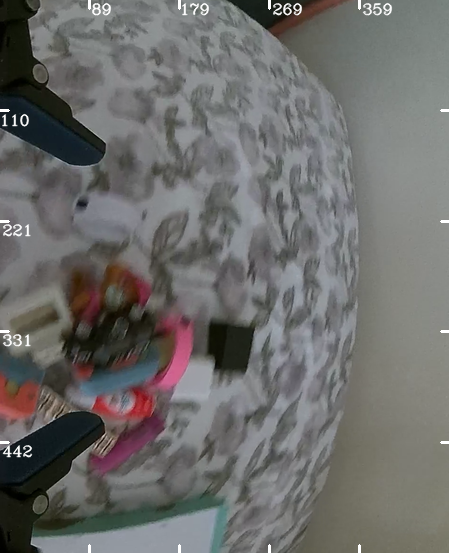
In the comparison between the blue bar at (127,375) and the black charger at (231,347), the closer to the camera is the blue bar.
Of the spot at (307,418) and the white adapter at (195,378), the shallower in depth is the white adapter at (195,378).
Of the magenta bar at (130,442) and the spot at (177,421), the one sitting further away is the spot at (177,421).
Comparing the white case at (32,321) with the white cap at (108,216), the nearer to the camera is the white case.
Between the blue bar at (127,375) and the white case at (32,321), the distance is 3.2 in.
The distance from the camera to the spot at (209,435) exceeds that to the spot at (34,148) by 3.4 in.
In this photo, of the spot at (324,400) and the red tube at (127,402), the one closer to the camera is the red tube at (127,402).
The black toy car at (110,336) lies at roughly 7.4 in from the camera.
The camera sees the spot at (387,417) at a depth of 17.3 in.
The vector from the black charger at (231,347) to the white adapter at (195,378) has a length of 2.0 in.
